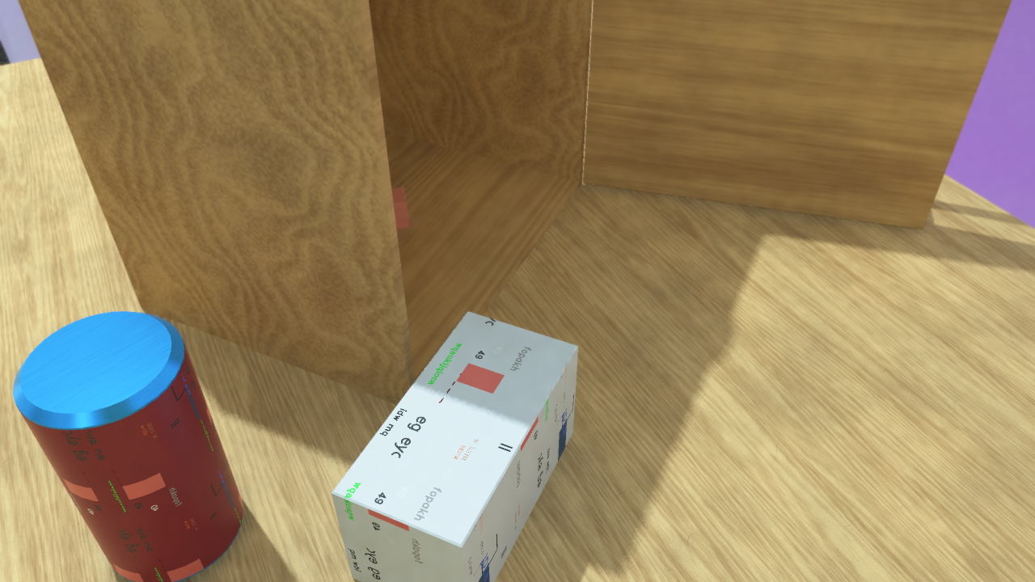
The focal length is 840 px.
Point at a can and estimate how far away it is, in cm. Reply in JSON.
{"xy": [133, 443], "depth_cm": 33.7}
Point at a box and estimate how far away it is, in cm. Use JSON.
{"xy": [460, 457], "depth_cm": 37.2}
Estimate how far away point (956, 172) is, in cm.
208.7
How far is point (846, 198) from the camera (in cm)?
60.5
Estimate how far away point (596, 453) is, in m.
0.459
